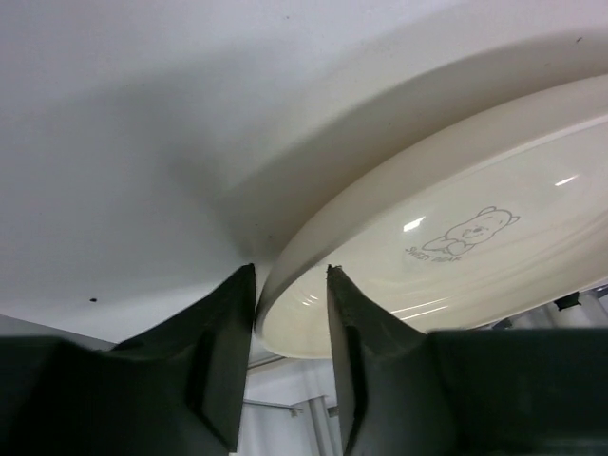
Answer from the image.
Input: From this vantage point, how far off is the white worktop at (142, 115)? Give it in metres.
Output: 0.083
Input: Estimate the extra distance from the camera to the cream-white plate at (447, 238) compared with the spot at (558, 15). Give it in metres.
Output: 0.081
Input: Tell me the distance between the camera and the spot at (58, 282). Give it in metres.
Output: 0.134
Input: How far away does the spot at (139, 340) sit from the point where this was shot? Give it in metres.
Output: 0.077
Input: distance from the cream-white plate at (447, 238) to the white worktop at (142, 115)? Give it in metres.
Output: 0.133
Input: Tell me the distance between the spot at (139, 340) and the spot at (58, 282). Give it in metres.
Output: 0.080
